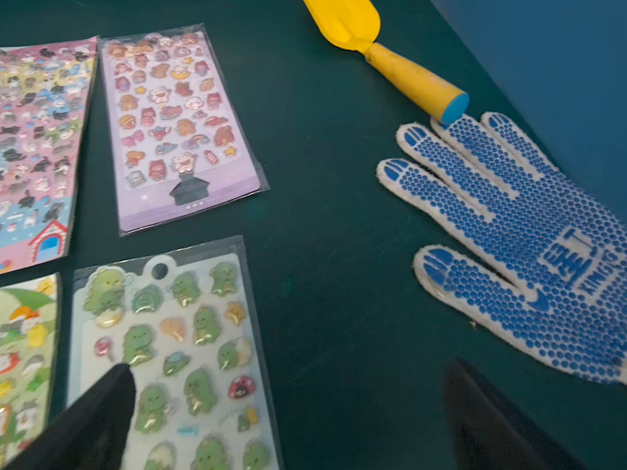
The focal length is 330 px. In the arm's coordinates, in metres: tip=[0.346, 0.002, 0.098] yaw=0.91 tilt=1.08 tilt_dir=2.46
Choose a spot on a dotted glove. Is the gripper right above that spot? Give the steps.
Dotted glove: at (579, 301)
Spot straight below the gripper: (281, 416)
Error right in the picture ≈ 0.182 m
Error up in the picture ≈ 0.058 m
Picture right, in the arm's axes = (cos(yaw), sin(yaw)) = (cos(0.91), sin(0.91)) = (0.614, 0.790)
Picture up, in the arm's axes = (-sin(yaw), cos(yaw)) = (-0.790, 0.614)
Move = error right × picture right + error up × picture up = 0.182 × (0.614, 0.790) + 0.058 × (-0.790, 0.614) = (0.066, 0.179) m
Goal = tip + move = (0.346, 0.002) + (0.066, 0.179) = (0.412, 0.181) m
Distance to move = √(0.066² + 0.179²) = 0.191 m
Lined up (within 0.02 m)? 0.191 ≥ 0.02, so no
